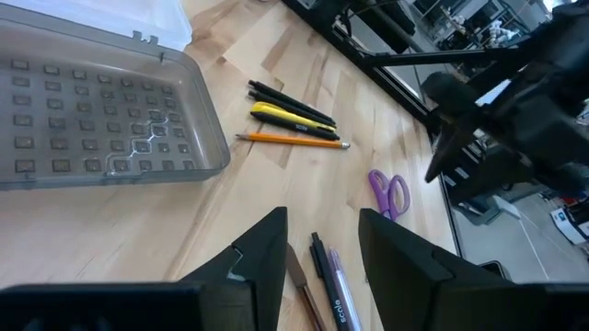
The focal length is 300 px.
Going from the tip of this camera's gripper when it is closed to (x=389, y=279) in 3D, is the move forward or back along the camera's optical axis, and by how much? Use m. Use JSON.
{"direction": "back", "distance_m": 0.031}

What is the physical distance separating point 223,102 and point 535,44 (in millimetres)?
633

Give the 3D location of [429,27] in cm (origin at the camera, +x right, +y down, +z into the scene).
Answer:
(188.2, -202.0, 420.2)

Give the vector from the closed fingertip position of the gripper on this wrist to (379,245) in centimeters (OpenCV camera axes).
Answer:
(1.4, 0.3, -2.4)

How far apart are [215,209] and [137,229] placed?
0.061 m

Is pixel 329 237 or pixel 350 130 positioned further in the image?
pixel 350 130

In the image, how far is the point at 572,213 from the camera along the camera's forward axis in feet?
11.132

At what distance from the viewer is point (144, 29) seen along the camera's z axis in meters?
0.250

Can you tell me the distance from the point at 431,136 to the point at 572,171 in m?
0.451

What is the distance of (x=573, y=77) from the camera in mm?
263

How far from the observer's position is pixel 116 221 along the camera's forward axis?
0.193m

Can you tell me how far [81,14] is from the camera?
8.72 inches

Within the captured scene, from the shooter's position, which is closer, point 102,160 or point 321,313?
point 102,160

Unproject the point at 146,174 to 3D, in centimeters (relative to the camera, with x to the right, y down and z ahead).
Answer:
(-10.2, 0.4, 20.1)

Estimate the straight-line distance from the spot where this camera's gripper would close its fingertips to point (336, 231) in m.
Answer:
0.218

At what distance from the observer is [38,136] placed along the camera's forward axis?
189 millimetres

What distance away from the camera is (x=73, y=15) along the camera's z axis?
0.720 ft

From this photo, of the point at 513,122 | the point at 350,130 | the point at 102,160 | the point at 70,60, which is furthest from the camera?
the point at 350,130

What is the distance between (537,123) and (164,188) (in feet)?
1.024

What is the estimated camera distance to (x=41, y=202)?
6.85 inches

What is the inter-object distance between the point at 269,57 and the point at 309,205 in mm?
248

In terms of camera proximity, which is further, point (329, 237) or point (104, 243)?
point (329, 237)

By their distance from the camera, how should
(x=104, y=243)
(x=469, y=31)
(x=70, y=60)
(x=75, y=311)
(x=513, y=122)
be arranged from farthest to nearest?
(x=469, y=31)
(x=513, y=122)
(x=70, y=60)
(x=104, y=243)
(x=75, y=311)

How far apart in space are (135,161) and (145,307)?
21.3 centimetres

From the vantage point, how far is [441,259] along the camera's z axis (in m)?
0.067

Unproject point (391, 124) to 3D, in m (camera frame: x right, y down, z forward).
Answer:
(0.191, -0.090, 0.601)

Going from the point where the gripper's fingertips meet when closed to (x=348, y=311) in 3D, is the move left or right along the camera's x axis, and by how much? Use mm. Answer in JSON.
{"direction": "right", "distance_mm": 35}
